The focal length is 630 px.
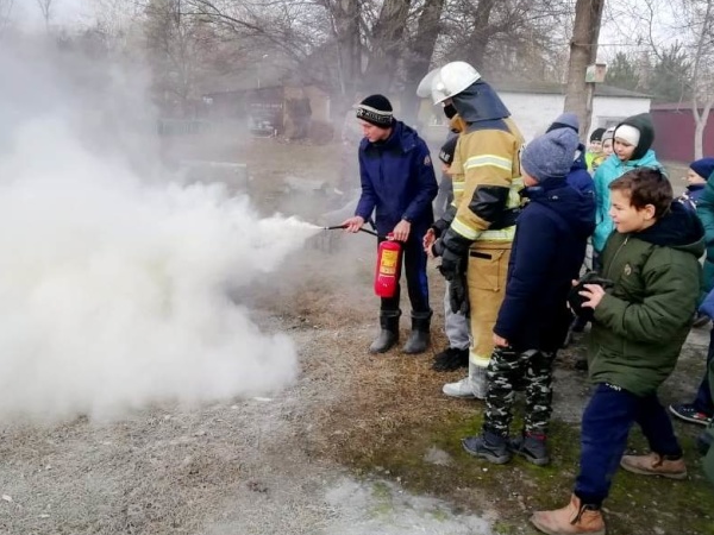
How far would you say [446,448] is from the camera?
3690 millimetres

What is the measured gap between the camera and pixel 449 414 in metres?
4.11

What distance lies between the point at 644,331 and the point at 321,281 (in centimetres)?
504

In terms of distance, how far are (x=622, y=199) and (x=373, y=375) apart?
8.02 feet

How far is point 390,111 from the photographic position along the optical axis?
15.5 feet

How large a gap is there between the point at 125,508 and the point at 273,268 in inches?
172

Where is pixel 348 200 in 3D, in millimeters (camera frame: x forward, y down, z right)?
(10577, -1124, -153)

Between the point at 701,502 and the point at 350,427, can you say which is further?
the point at 350,427

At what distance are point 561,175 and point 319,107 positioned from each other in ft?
65.5

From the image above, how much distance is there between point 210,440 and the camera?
143 inches

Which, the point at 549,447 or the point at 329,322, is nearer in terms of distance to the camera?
the point at 549,447

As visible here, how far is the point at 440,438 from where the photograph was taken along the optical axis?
150 inches

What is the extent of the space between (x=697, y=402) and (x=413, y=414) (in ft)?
6.16

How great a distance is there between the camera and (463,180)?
416cm

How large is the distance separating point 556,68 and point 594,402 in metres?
14.6

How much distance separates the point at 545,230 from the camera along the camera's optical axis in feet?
10.3

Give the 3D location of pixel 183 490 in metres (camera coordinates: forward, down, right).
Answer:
(3.16, 1.14, -0.88)

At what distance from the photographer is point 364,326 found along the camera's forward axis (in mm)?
5839

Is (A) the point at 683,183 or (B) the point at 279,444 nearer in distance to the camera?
(B) the point at 279,444

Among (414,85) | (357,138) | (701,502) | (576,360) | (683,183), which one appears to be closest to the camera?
(701,502)

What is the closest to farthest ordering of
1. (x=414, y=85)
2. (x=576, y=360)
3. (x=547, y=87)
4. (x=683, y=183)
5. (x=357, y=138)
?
1. (x=576, y=360)
2. (x=357, y=138)
3. (x=414, y=85)
4. (x=683, y=183)
5. (x=547, y=87)

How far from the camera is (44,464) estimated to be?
11.0ft

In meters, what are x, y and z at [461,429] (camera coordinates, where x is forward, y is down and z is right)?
(3.92, 1.01, 0.65)
